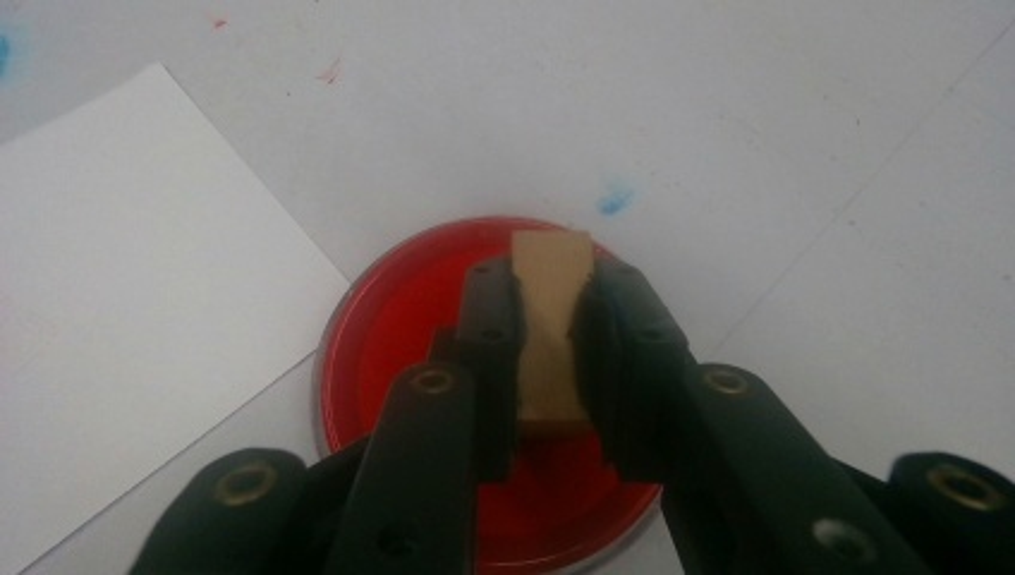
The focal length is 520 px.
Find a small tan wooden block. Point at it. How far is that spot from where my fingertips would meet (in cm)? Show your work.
Where the fingertips would meet: at (547, 327), depth ≈ 11.2 cm
Small tan wooden block: at (551, 255), depth ≈ 10.0 cm
Ahead = object depth - fingertip depth = 10.0 - 11.2 = -1.2 cm
Right of the fingertips ≈ 0.0 cm
Down from the fingertips ≈ -1.5 cm
Total distance = √(ahead² + right² + down²) = √((-1.2)² + 0.0² + (-1.5)²) = 1.9 cm
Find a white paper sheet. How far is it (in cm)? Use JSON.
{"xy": [171, 286], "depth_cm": 12.9}
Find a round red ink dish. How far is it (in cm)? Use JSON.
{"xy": [558, 516], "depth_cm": 9.9}
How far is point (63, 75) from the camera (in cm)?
15.5
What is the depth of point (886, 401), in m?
0.13
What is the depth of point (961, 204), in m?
0.15
